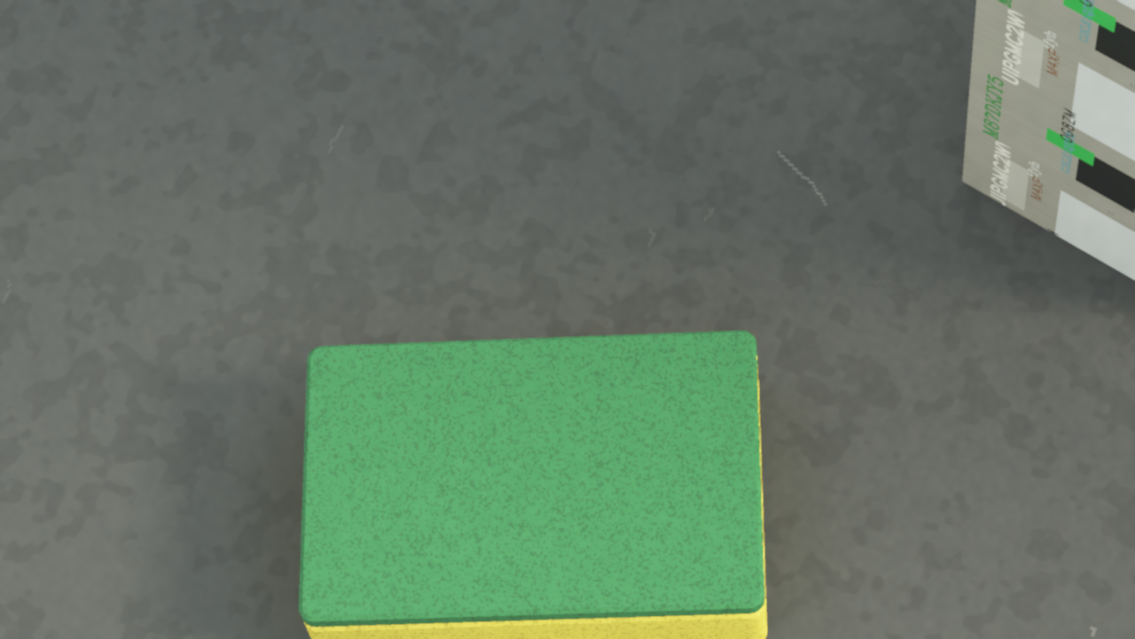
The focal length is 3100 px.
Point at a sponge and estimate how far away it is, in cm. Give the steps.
Pixel: (535, 489)
Edge pixels: (303, 484), (761, 484)
Apparent size = 761 - 303 = 458 px
True size ~ 11.0 cm
Distance = focal length * true size / apparent size = 3100 * 11.0 / 458 = 74.5 cm
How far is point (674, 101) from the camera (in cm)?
81.7
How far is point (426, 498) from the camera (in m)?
0.742
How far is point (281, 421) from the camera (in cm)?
78.7
